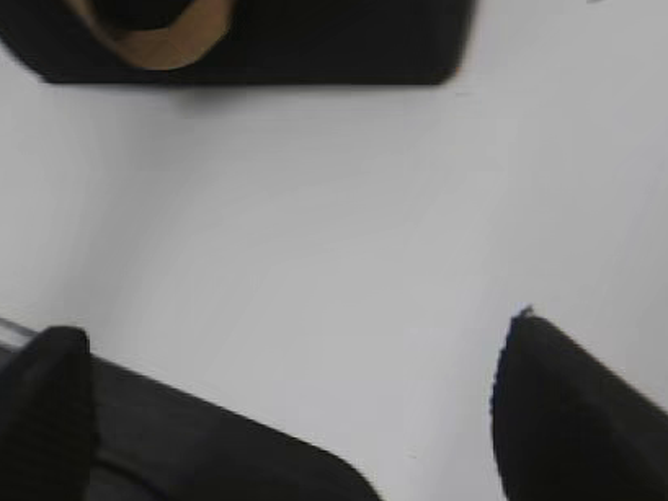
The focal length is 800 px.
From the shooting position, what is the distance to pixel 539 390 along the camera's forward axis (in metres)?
0.103

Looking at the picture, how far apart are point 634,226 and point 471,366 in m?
0.089

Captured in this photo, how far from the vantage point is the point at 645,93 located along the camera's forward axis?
356 millimetres

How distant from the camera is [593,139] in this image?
356 mm

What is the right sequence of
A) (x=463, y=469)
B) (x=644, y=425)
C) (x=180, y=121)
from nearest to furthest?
(x=644, y=425), (x=463, y=469), (x=180, y=121)

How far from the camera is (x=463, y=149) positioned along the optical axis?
0.371 meters

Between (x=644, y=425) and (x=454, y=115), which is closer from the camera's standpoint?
(x=644, y=425)

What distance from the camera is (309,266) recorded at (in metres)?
0.372

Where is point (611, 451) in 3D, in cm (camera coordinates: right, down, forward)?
(2.9, 2.1, 8.6)

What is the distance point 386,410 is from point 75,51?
24.4 centimetres

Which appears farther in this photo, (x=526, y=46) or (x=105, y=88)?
(x=105, y=88)

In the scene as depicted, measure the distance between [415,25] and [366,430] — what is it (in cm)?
17.6

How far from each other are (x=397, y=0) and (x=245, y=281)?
145mm

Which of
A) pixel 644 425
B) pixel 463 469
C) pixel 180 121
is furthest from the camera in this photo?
pixel 180 121

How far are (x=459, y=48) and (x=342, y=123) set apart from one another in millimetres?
67

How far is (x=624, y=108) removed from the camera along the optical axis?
1.169ft

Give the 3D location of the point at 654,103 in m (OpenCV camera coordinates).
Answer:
(0.139, -0.064, 0.354)

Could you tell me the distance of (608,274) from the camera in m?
0.335

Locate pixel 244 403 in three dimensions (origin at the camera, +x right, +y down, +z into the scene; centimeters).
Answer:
(-4.0, 6.8, 35.9)

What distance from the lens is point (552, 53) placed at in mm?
375

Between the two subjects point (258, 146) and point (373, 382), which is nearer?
point (373, 382)

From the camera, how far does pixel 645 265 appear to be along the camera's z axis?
0.332m
